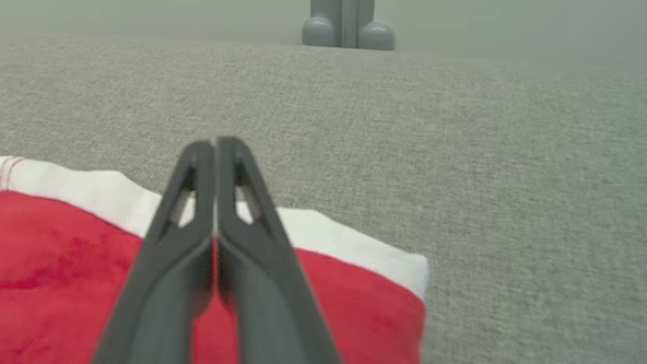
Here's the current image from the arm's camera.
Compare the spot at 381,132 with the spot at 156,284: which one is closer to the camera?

the spot at 156,284

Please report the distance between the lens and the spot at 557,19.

619 mm

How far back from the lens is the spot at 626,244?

226 mm

